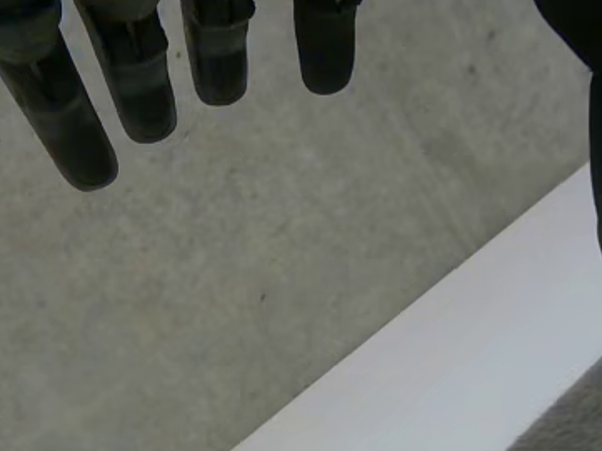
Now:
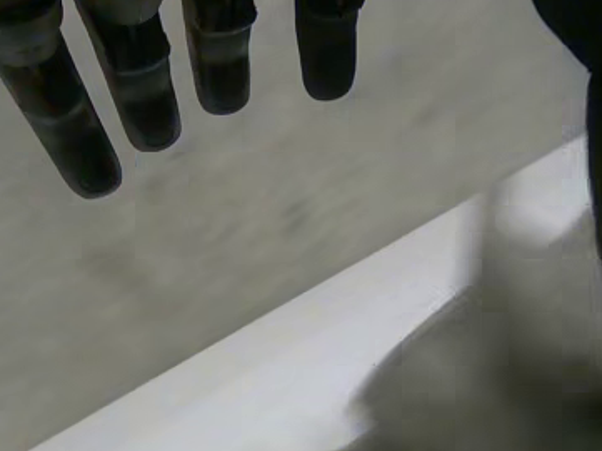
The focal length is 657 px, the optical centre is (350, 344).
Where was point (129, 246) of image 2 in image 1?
[457, 130]
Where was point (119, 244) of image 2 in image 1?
[449, 130]
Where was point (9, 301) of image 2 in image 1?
[376, 191]
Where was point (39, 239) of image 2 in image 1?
[391, 136]
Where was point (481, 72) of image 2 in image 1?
out of view
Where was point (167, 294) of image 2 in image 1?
[490, 168]
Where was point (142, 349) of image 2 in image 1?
[476, 218]
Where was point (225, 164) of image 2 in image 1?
[527, 39]
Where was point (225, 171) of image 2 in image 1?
[528, 45]
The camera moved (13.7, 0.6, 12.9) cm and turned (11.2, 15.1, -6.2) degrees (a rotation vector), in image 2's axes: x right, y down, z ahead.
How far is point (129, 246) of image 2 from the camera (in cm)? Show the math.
In image 1: (457, 130)
Lens distortion: small
Without the rotation = (457, 130) rotated by (-11.2, -15.1, 6.2) degrees = (296, 270)
Parallax in x = 296 − 129 = 167 px
Pixels from centre = 296 − 350 = -54 px
Depth = (focal length × move right − pixels from centre × move ahead) ÷ parallax = (657 × 13.7 − (-54) × 12.9) ÷ 167 = (9000.9 − (-696.6)) ÷ 167 = 9697.5 ÷ 167 = 58.1 cm
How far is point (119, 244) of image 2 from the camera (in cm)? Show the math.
In image 1: (449, 130)
Lens distortion: small
Without the rotation = (449, 130) rotated by (-11.2, -15.1, 6.2) degrees = (289, 269)
Parallax in x = 289 − 119 = 170 px
Pixels from centre = 289 − 350 = -61 px
Depth = (focal length × move right − pixels from centre × move ahead) ÷ parallax = (657 × 13.7 − (-61) × 12.9) ÷ 170 = (9000.9 − (-786.9)) ÷ 170 = 9787.8 ÷ 170 = 57.6 cm
